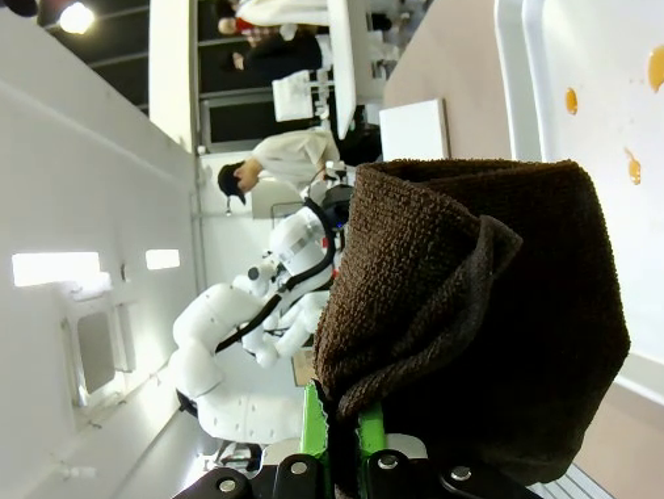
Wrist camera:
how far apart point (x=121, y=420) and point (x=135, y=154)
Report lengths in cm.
239.3 centimetres
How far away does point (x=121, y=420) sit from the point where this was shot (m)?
3.181 metres
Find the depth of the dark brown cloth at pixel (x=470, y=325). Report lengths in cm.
11.2 centimetres
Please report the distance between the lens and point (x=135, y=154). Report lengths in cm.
416.9 centimetres
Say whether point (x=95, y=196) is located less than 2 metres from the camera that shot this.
nope
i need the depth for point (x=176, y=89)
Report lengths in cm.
591.4 centimetres
